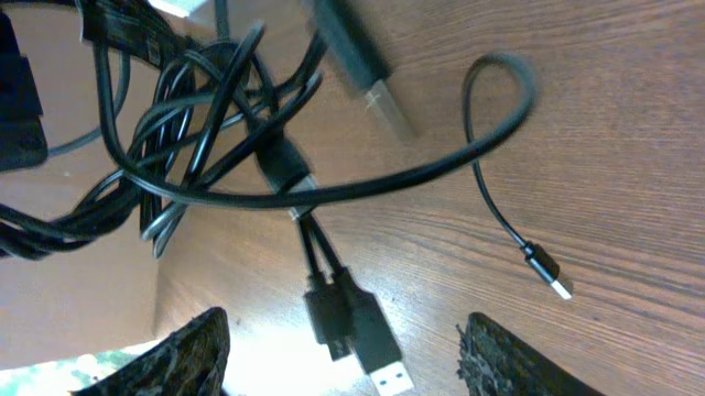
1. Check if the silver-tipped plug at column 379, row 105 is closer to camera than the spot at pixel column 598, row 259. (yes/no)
No.
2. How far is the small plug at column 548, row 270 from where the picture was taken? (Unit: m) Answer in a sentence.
The small plug at column 548, row 270 appears at a camera distance of 0.248 metres.
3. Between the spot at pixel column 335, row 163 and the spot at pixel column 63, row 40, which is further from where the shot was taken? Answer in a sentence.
Between the spot at pixel column 63, row 40 and the spot at pixel column 335, row 163, the more distant from the lens is the spot at pixel column 63, row 40.
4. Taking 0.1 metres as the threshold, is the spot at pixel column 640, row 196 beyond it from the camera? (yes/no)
Yes.
